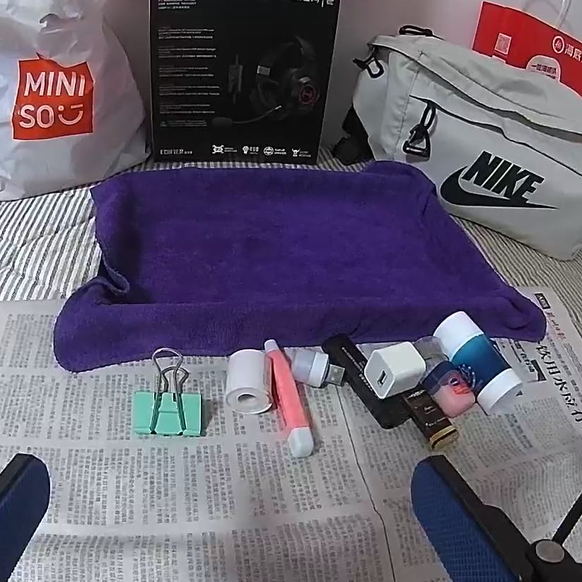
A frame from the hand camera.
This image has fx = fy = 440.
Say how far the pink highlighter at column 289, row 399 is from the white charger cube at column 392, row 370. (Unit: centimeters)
6.6 centimeters
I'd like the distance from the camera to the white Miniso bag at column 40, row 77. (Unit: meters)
0.345 meters
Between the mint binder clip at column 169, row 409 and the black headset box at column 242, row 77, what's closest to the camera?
the mint binder clip
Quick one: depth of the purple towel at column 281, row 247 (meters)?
0.387 meters
